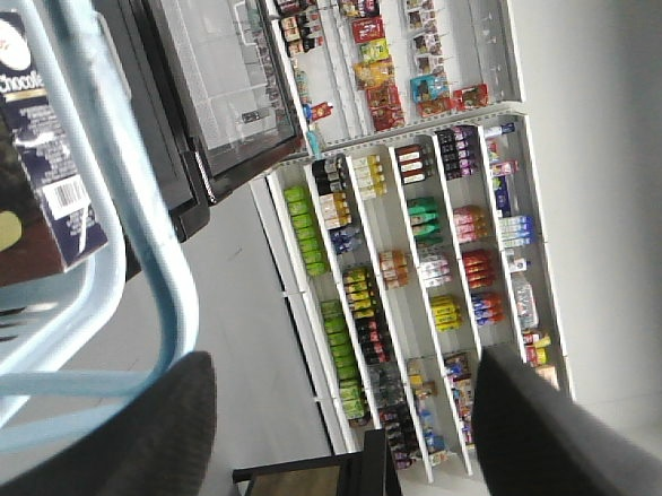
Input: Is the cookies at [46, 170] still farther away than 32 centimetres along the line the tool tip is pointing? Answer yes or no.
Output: no
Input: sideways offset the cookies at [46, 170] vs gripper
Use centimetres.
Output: 13.7 centimetres to the left to line up with the cookies at [46, 170].
